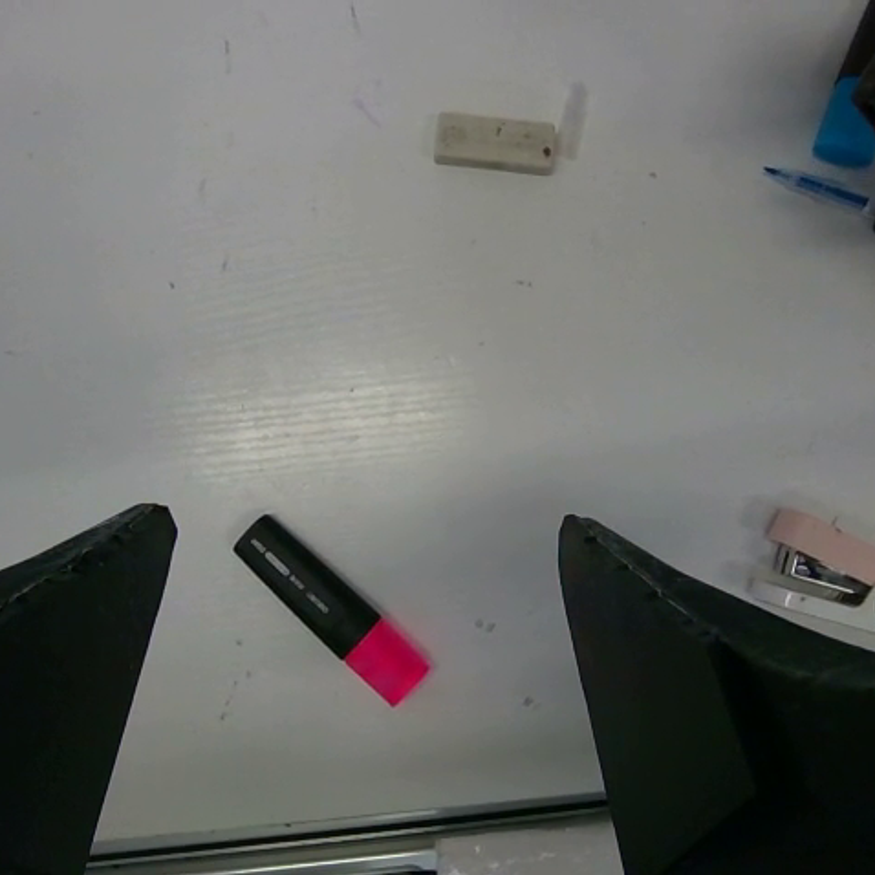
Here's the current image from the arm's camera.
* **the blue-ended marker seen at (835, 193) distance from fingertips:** 30.2 centimetres
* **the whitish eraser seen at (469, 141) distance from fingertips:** 24.1 centimetres
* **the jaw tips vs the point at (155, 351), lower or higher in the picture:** lower
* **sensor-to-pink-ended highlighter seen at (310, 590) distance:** 32.8 centimetres
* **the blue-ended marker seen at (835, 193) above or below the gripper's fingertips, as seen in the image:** above
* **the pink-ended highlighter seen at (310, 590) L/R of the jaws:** left
